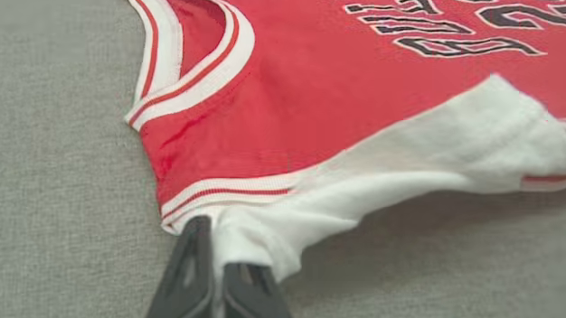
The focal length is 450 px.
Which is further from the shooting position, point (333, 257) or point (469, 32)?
point (469, 32)

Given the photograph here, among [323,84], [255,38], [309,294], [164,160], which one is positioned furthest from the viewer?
[255,38]

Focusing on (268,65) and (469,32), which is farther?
(469,32)

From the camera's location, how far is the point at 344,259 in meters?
0.19

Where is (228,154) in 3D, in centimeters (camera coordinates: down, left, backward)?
(-0.2, 2.6, -20.7)

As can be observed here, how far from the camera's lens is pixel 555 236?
0.22 metres

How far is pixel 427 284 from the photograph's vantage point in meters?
0.19

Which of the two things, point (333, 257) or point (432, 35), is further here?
point (432, 35)

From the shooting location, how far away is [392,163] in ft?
0.54

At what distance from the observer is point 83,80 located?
24.4 centimetres

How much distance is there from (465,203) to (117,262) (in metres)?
0.16

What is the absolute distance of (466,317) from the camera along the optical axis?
0.613 feet

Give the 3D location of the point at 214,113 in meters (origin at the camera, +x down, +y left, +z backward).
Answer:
(-0.024, 0.036, -0.230)

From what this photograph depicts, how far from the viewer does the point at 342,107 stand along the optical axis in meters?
0.23

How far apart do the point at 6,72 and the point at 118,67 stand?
0.225 ft

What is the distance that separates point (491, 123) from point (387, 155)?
35 mm

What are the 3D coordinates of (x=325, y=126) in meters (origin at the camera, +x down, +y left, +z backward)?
(-0.016, -0.019, -0.220)

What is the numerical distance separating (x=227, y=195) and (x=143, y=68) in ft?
0.37

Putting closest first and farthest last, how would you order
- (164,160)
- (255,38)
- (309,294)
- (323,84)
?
(309,294) < (164,160) < (323,84) < (255,38)

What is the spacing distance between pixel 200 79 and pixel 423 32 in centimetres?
13.8

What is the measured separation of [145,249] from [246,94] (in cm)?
10.2

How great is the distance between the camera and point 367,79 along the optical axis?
0.805 feet

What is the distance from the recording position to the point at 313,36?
10.92 inches
